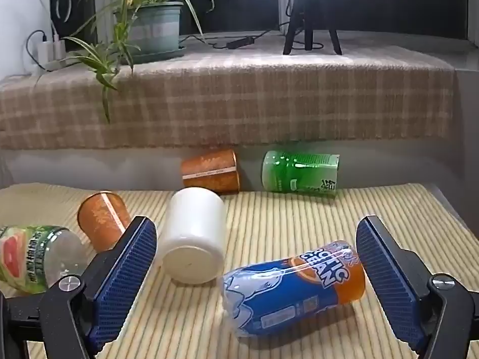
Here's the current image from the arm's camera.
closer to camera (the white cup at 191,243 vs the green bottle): The white cup
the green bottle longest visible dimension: 11.3 centimeters
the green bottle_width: 5.9 centimeters
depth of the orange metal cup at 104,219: 31.9 centimeters
